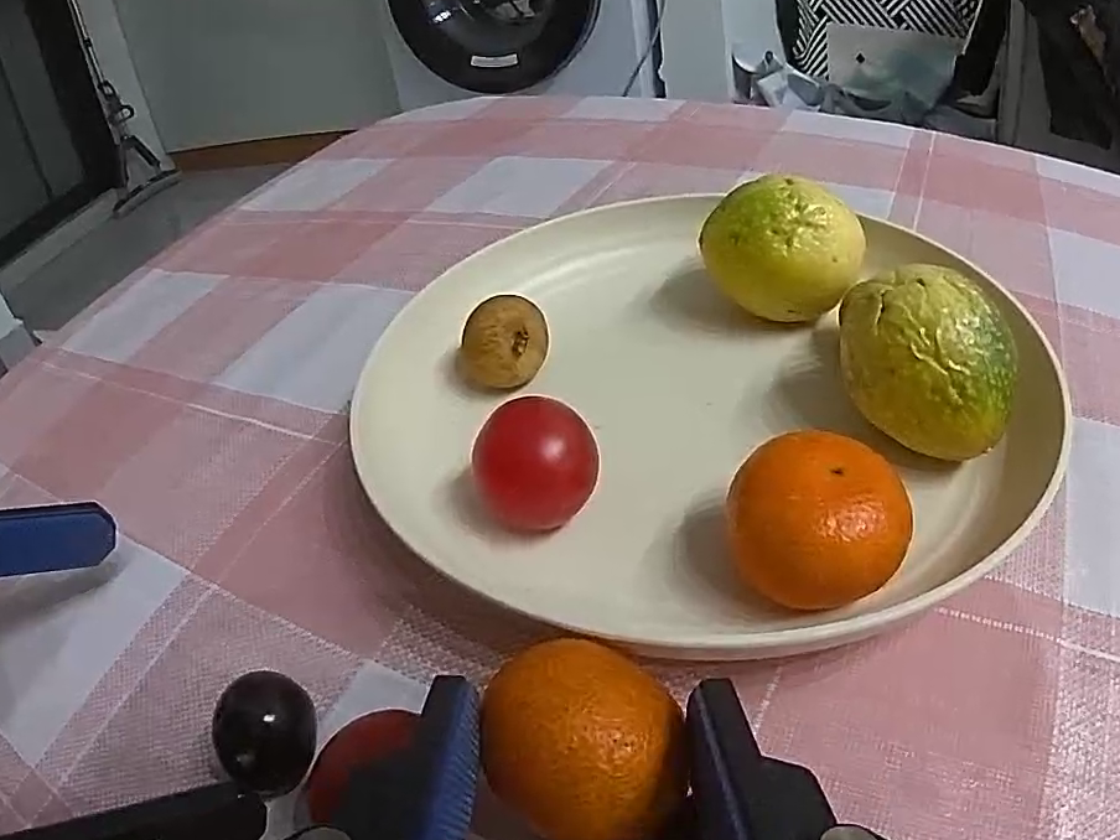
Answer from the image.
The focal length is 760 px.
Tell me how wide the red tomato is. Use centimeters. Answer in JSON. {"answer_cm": 3}
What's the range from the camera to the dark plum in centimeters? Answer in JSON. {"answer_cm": 14}
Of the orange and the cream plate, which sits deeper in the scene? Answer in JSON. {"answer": "cream plate"}
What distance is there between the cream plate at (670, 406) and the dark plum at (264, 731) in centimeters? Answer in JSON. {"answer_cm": 14}
